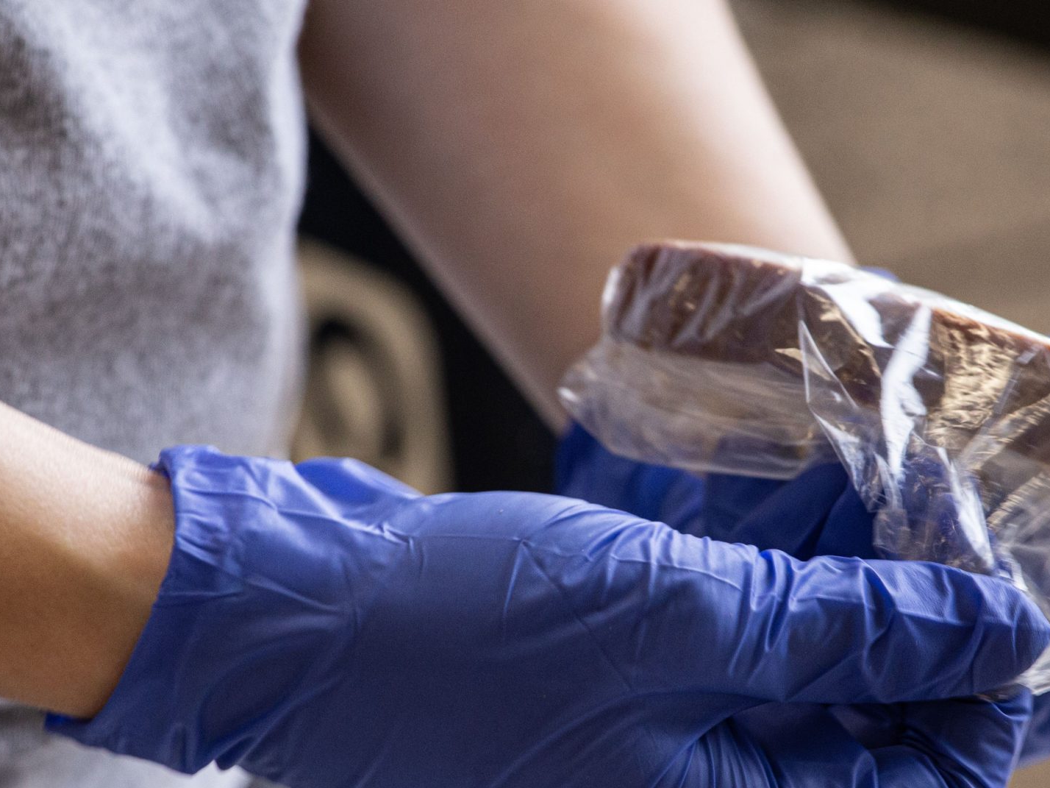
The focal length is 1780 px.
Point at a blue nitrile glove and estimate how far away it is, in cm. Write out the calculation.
Pixel: (571, 690)
Opposite edges: (150, 622), (1008, 765)
Span in pixels = √((1008 − 150)² + (765 − 622)²) = 870 px
Real span ≈ 17.7 cm
Depth = focal length × real span ÷ span in pixels = 1780 × 17.7 ÷ 870 = 36.2 cm
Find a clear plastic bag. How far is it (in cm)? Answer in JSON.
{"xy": [1029, 469], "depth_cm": 36.5}
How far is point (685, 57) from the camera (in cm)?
49.0
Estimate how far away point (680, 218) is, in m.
0.48
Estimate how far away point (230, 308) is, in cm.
44.7
